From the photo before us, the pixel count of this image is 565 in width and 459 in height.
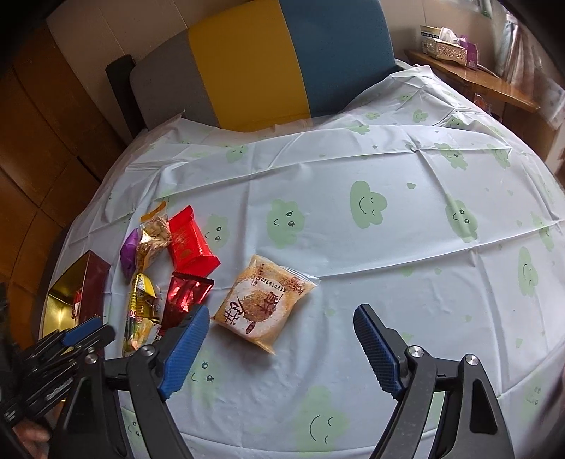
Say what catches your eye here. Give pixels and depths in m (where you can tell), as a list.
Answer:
- tissue box (447, 47)
- tan rice-cake packet (265, 303): 0.181 m
- round table (388, 176): 0.242 m

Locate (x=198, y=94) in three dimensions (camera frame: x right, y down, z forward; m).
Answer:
(-0.328, -0.612, 0.669)

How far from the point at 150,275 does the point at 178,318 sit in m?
0.106

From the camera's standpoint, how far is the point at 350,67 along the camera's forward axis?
54.4cm

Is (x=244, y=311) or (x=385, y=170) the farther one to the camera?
(x=385, y=170)

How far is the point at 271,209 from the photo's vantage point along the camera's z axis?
260mm

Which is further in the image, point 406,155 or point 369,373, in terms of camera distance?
point 406,155

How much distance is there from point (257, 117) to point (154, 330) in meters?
0.819

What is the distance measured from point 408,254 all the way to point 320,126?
571 mm

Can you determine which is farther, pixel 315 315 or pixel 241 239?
pixel 241 239

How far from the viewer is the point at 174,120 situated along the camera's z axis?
0.657 meters

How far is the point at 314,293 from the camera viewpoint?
19.7 centimetres

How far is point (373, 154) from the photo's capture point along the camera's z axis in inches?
10.49

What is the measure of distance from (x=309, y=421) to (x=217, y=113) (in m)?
0.954

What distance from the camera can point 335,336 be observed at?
0.564 ft

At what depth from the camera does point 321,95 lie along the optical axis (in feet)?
2.127

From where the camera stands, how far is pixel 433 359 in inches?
2.41

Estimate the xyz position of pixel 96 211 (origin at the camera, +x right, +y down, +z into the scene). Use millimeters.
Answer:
(-507, -98, 432)
